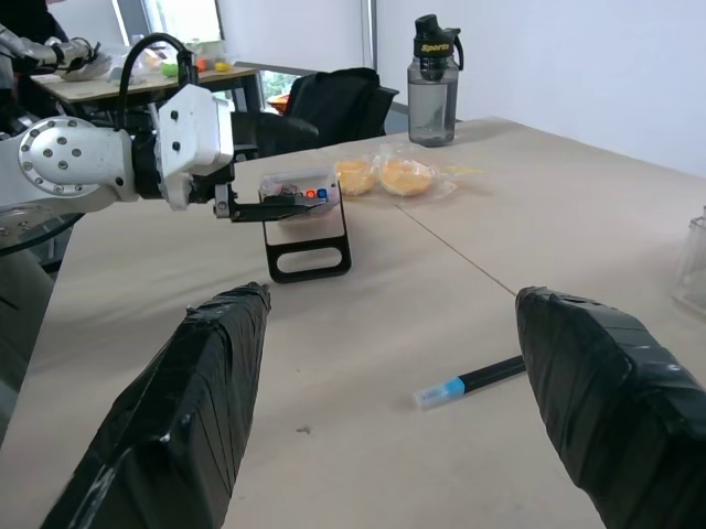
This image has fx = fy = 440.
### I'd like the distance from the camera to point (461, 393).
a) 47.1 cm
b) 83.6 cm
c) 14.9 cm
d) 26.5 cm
d

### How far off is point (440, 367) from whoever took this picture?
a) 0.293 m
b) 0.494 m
a

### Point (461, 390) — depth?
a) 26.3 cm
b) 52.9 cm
a

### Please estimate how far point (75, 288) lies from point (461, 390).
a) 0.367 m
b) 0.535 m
a

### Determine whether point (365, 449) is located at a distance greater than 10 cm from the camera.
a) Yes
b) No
a

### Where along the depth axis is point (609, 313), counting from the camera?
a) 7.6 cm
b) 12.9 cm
a

